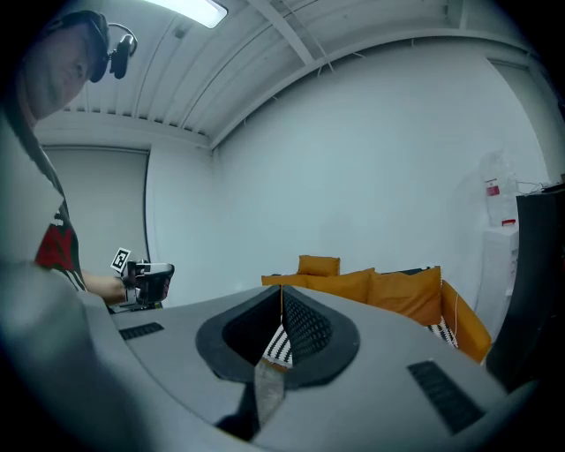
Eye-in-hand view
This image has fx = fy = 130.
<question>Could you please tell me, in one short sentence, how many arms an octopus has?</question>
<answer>An octopus has eight arms.</answer>
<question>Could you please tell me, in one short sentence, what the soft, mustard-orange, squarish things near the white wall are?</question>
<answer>They are cushions.</answer>
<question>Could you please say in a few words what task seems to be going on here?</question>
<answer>Handling a hand-held device</answer>
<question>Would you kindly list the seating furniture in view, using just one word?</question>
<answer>Sofa</answer>
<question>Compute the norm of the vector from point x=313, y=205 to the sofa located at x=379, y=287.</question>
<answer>78.8 cm</answer>
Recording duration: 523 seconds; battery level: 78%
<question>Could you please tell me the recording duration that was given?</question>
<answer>523 seconds</answer>
